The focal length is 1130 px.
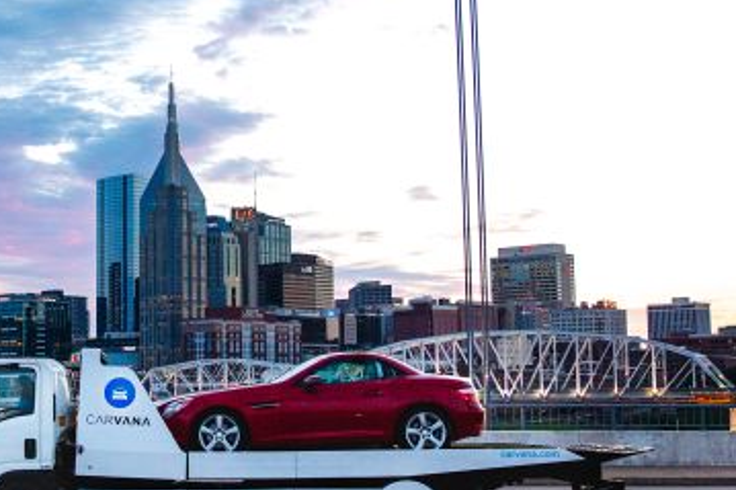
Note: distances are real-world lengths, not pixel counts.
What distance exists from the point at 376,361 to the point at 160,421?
9.34 ft

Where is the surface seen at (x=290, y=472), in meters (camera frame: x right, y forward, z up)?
(-0.95, 13.55, -2.74)

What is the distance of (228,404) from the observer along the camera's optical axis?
1402cm

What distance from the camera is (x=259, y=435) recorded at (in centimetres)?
1404

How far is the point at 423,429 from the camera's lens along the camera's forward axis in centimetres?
1447

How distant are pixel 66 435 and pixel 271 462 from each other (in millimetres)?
2673

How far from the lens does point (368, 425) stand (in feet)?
46.8

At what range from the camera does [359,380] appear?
14.4m

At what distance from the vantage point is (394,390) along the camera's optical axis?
14.4m

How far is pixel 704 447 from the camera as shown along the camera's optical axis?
2799 cm

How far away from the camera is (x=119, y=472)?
13.4 metres

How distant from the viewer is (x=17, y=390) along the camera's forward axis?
13.6 metres

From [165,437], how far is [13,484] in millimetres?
2052

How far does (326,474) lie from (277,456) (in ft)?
2.08

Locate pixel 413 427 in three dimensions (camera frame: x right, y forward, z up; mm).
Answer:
(544, 14438, -2309)

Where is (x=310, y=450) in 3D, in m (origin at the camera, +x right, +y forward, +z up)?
(-0.72, 13.92, -2.53)
